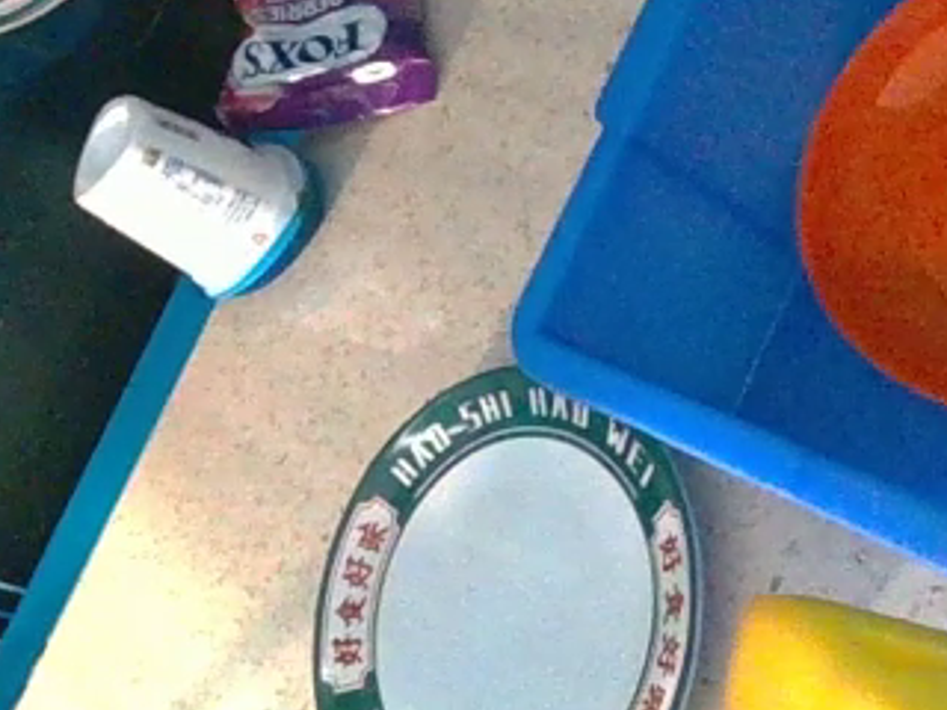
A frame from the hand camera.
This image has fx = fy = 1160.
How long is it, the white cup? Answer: About 12.7 cm.
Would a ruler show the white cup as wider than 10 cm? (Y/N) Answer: N
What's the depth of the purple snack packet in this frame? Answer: Its depth is about 62.0 cm.
